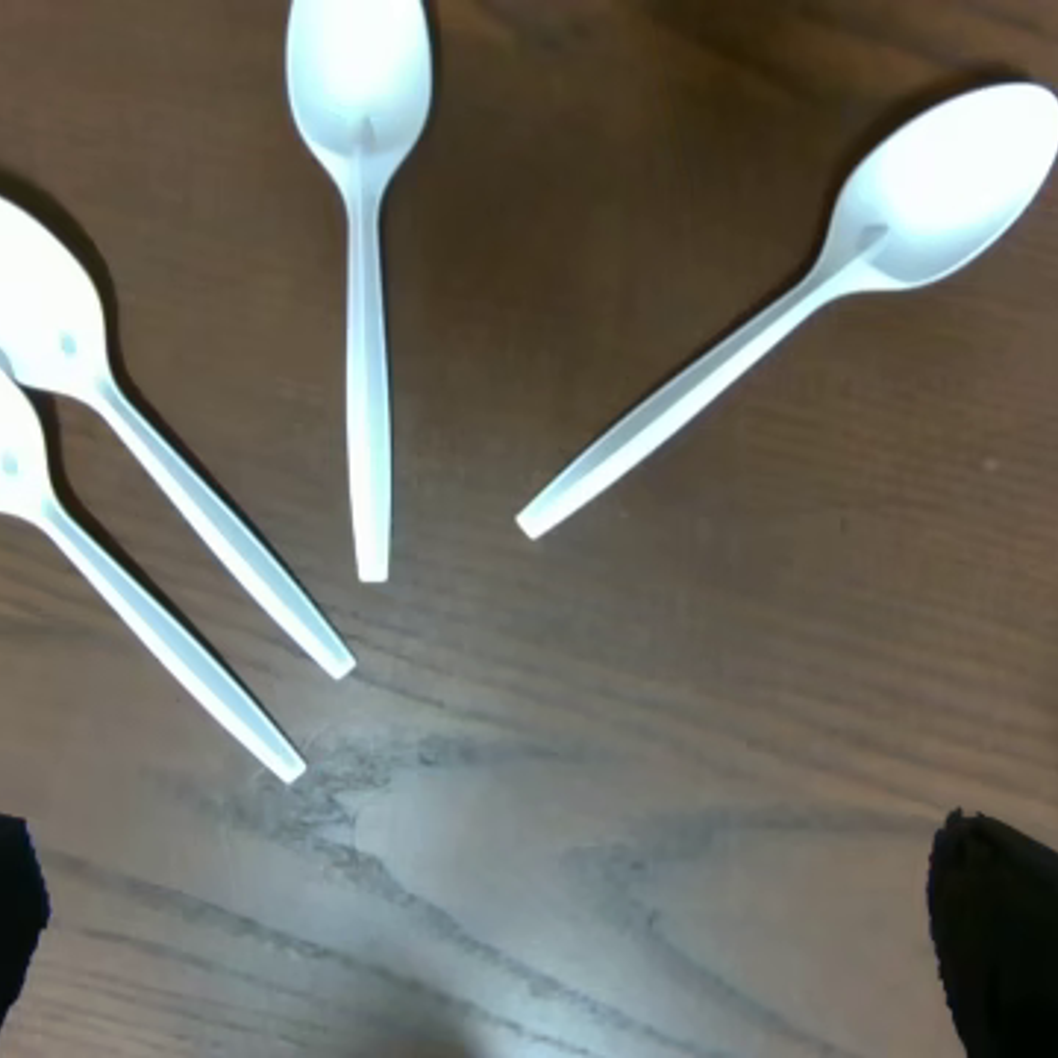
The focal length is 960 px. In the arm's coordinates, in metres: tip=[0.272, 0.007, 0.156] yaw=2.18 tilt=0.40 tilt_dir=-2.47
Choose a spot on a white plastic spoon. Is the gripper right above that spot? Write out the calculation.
White plastic spoon: at (362, 121)
Going straight down, the gripper lands at: (486, 621)
Error right in the image ≈ -0.033 m
Error up in the image ≈ 0.131 m
Image right, in the arm's axes = (cos(yaw), sin(yaw)) = (cos(2.18), sin(2.18)) = (-0.572, 0.820)
Image up, in the arm's axes = (-sin(yaw), cos(yaw)) = (-0.820, -0.572)
Move = error right × image right + error up × image up = -0.033 × (-0.572, 0.820) + 0.131 × (-0.820, -0.572) = (-0.089, -0.102) m
Target = tip + move = (0.272, 0.007) + (-0.089, -0.102) = (0.183, -0.095) m
Length of the move = √((-0.089)² + (-0.102)²) = 0.135 m
Lined up (within 0.02 m)? 0.135 ≥ 0.02, so no
